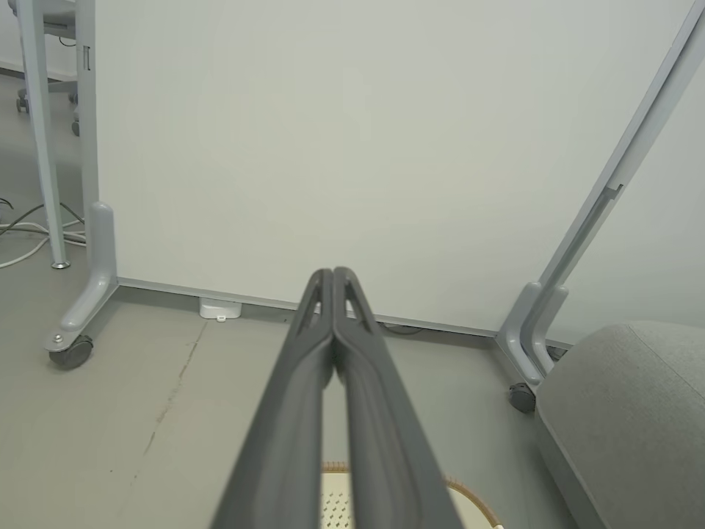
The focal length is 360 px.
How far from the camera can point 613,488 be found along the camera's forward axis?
502mm

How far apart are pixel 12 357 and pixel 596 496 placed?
992 millimetres

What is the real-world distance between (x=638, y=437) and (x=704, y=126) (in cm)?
65.0

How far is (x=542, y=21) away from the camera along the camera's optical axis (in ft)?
1.915

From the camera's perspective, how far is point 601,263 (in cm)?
86.0

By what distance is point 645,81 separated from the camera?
651 mm

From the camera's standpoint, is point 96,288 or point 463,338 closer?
point 96,288

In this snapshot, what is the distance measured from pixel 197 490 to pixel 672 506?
0.625 metres

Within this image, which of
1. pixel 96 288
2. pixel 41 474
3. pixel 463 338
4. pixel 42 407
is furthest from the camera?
pixel 463 338

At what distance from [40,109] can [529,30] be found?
95.2 centimetres

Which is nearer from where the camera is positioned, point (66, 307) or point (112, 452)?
point (112, 452)

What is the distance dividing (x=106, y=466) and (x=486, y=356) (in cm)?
85.5

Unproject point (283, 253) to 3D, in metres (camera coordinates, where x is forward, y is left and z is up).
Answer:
(0.760, 0.145, 0.025)

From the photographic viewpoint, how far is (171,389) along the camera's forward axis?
649 mm

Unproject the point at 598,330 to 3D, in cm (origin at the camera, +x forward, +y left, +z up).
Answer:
(63.0, -43.1, -11.6)

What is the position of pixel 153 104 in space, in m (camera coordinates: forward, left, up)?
(0.587, 0.341, 0.274)

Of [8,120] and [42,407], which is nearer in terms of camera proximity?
[42,407]

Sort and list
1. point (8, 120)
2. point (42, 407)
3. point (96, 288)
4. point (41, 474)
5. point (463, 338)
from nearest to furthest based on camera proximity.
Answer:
point (41, 474) < point (42, 407) < point (96, 288) < point (463, 338) < point (8, 120)

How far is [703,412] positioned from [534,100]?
0.542 meters

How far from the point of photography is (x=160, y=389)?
64.3 cm

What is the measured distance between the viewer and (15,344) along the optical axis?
635 mm

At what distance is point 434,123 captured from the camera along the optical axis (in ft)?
2.147

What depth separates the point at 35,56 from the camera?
25.36 inches
